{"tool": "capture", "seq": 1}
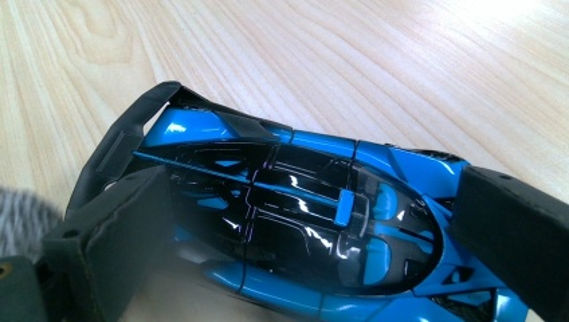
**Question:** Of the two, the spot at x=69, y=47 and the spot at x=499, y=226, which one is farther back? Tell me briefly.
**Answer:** The spot at x=69, y=47.

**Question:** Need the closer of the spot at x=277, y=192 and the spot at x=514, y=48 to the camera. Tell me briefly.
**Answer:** The spot at x=277, y=192.

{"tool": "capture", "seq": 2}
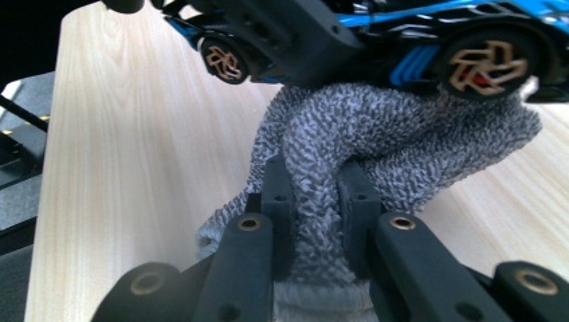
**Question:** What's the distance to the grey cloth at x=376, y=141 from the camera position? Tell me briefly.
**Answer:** I'd estimate 8.8 cm.

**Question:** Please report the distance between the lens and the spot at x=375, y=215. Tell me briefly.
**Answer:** Its depth is about 7.5 cm.

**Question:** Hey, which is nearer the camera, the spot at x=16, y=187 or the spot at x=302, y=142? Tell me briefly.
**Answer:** The spot at x=302, y=142 is nearer the lens.

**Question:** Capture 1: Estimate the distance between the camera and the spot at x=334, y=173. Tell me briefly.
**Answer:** 9.4 cm, roughly.

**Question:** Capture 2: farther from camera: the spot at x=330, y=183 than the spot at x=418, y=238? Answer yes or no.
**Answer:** yes

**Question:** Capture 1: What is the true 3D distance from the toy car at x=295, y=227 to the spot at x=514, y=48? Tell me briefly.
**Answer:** I'd say 16.6 cm.

